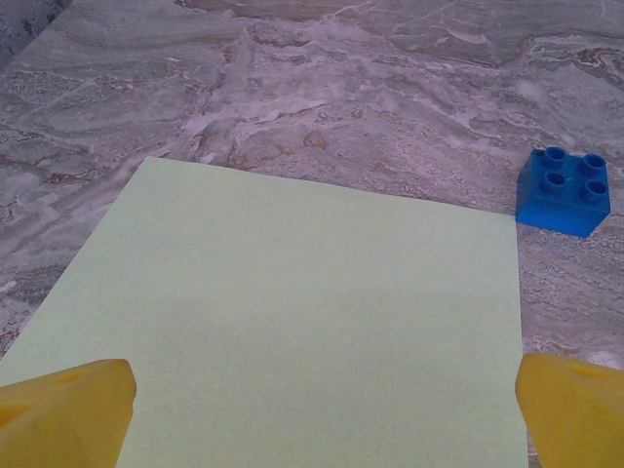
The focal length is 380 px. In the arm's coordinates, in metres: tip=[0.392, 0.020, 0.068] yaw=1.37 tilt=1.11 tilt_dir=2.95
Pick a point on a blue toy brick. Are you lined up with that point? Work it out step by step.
Blue toy brick: pixel (565, 190)
Where the gripper would land if it went straight down: (324, 424)
Offset right in the picture ≈ 0.106 m
Offset up in the picture ≈ 0.089 m
Picture right, in the arm's axes = (cos(yaw), sin(yaw)) = (cos(1.37), sin(1.37)) = (0.199, 0.980)
Picture up, in the arm's axes = (-sin(yaw), cos(yaw)) = (-0.980, 0.199)
Move = offset right × picture right + offset up × picture up = 0.106 × (0.199, 0.980) + 0.089 × (-0.980, 0.199) = (-0.066, 0.122) m
Goal = tip + move = (0.392, 0.020) + (-0.066, 0.122) = (0.326, 0.142) m
Distance to move = √((-0.066)² + 0.122²) = 0.139 m
Lined up (within 0.02 m)? 0.139 ≥ 0.02, so no
